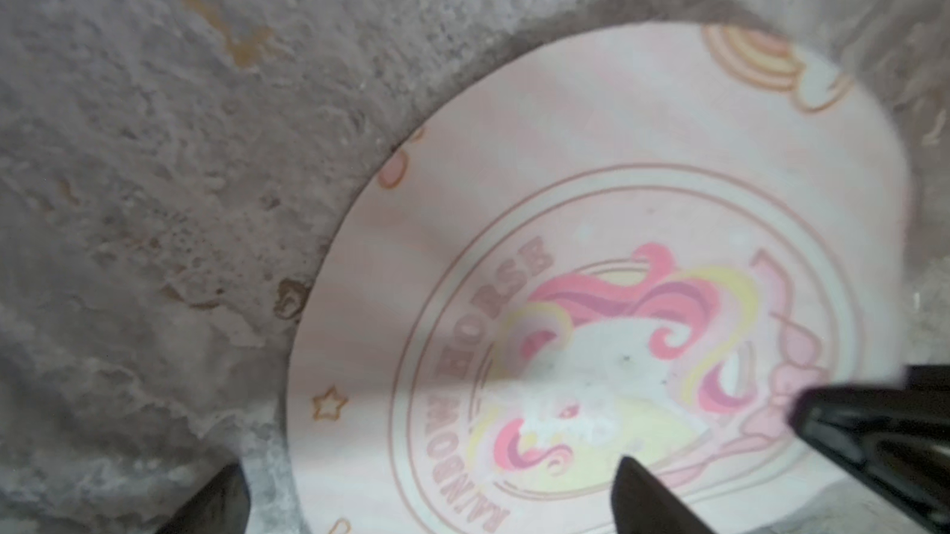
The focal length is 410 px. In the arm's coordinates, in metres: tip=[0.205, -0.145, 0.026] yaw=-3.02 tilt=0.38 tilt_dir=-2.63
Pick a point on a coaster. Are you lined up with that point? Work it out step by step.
Coaster: pixel (615, 258)
Going straight down, the gripper lands at: (415, 438)
Gap right in the image ≈ 0.055 m
Gap up in the image ≈ 0.042 m
Image right, in the arm's axes = (cos(yaw), sin(yaw)) = (cos(-3.02), sin(-3.02)) = (-0.993, -0.121)
Image up, in the arm's axes = (-sin(yaw), cos(yaw)) = (0.121, -0.993)
Move = gap right × image right + gap up × image up = 0.055 × (-0.993, -0.121) + 0.042 × (0.121, -0.993) = (-0.050, -0.048) m
Goal = tip + move = (0.205, -0.145) + (-0.050, -0.048) = (0.155, -0.193) m
Length of the move = √((-0.050)² + (-0.048)²) = 0.069 m
Lined up (within 0.02 m)? 0.069 ≥ 0.02, so no
